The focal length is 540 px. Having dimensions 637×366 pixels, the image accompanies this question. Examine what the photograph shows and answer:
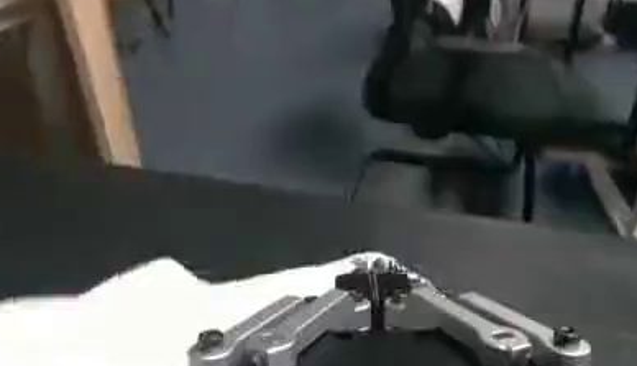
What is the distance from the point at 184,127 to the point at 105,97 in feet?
4.051

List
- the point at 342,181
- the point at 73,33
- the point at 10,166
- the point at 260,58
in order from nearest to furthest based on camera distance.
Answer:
the point at 10,166, the point at 73,33, the point at 342,181, the point at 260,58

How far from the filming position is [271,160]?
208.8 centimetres

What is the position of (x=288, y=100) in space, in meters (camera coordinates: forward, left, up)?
(2.531, 0.140, 0.390)

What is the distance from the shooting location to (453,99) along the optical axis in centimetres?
133.8

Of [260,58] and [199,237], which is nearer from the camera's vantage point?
[199,237]

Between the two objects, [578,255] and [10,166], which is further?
[10,166]

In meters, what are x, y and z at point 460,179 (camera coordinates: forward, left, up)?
(1.967, -0.529, 0.014)

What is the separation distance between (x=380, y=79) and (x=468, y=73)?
268mm

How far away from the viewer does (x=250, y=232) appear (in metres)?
0.372

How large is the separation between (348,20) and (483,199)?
2.149m

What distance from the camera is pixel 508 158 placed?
2.080 m

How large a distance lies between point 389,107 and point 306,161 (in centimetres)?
68.7

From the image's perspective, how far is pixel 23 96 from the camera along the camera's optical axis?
3.795ft

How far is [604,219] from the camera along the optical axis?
5.668 feet

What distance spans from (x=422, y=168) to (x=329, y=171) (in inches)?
14.10

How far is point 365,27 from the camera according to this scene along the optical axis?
139.35 inches

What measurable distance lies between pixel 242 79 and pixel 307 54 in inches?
19.78

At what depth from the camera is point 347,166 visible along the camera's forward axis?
2.064 m

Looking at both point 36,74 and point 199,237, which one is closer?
point 199,237

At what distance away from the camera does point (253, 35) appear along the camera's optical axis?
328.1 cm

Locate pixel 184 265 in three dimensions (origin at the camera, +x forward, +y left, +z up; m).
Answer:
(0.345, 0.084, -0.051)

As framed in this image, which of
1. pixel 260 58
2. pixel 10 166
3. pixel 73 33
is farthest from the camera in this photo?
pixel 260 58
